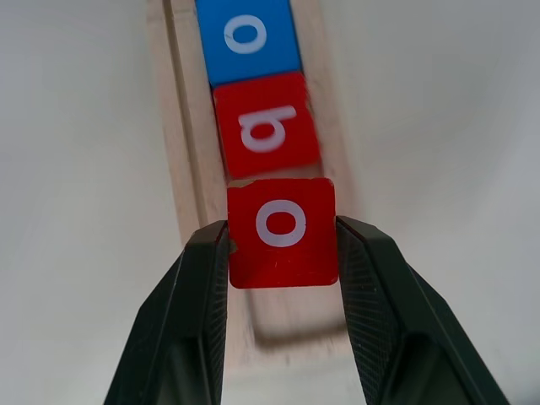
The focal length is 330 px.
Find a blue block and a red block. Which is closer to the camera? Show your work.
Blue block: pixel (254, 54), depth: about 12.7 cm
Red block: pixel (282, 218), depth: about 9.7 cm
Depths: 9.7 < 12.7
Answer: red block
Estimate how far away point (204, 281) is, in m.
0.067
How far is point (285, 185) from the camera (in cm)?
9.8
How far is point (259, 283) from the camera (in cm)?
9.5
